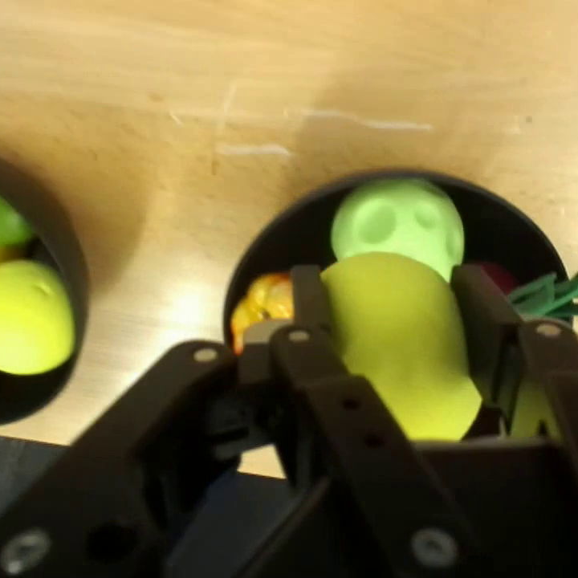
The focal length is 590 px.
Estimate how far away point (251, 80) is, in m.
0.302
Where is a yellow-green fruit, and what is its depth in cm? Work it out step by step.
Position in the image: (17, 315)
Opposite edges: (1, 264), (33, 373)
Apparent size = √((33 - 1)² + (373 - 264)²) = 114 px
Actual size ≈ 5.8 cm
Distance from the camera = focal length · actual size / apparent size = 590 · 5.8 / 114 = 30.0 cm
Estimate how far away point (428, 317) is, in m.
0.152
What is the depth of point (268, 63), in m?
0.297
